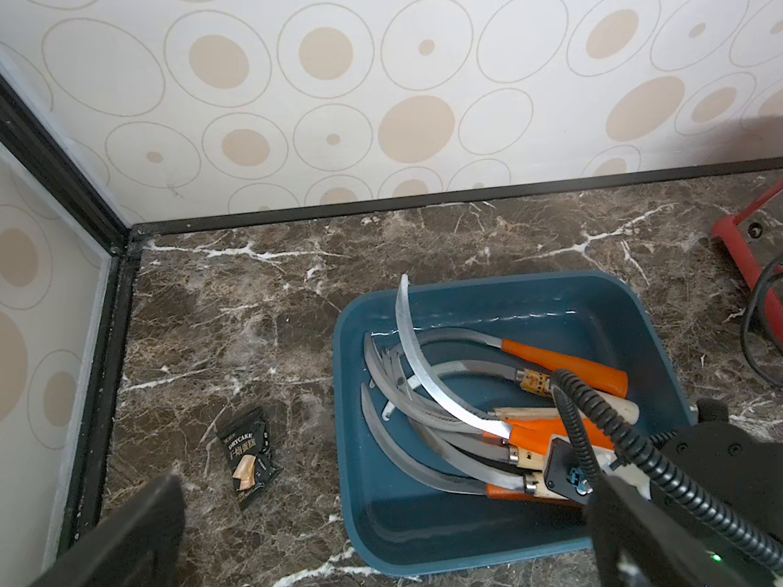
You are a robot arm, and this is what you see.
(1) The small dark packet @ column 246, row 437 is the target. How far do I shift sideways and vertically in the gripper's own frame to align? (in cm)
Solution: 14.6 cm left, 25.8 cm down
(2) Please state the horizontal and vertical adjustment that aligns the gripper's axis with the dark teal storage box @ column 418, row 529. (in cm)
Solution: 3.1 cm right, 31.5 cm down
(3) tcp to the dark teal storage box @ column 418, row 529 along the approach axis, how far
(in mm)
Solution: approx. 190 mm
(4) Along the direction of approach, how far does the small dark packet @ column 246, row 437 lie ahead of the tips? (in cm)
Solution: approx. 24.5 cm
